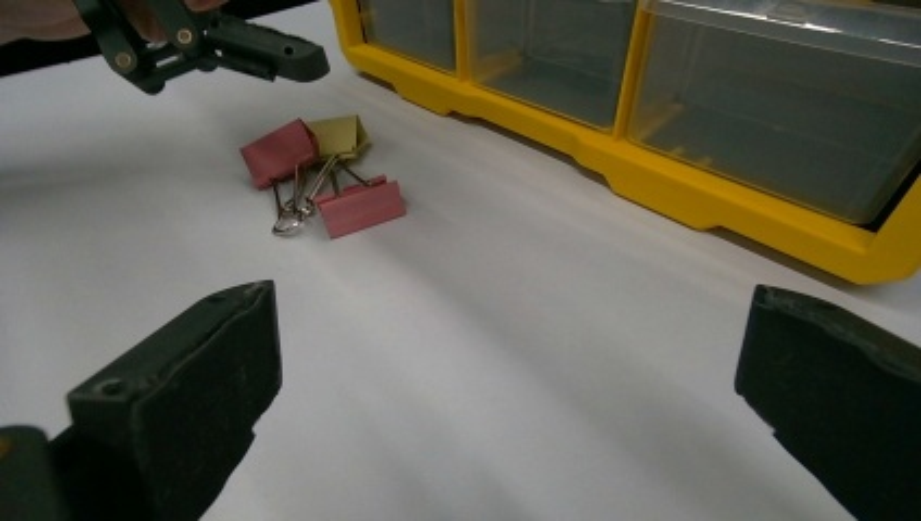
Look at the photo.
Length of the pink clip seen at (x=285, y=148) in millimetres? Use a full sentence. The longest side of the pink clip seen at (x=285, y=148) is approximately 41 mm.
Check whether the pink clip seen at (x=285, y=148) measures more than 60 mm from side to side. Yes or no? no
Pick the nearer of the yellow organizer seen at (x=733, y=103) and the pink clip seen at (x=285, y=148). Use a full sentence. Of the two, the yellow organizer seen at (x=733, y=103) and the pink clip seen at (x=285, y=148), the one nearest the camera is the yellow organizer.
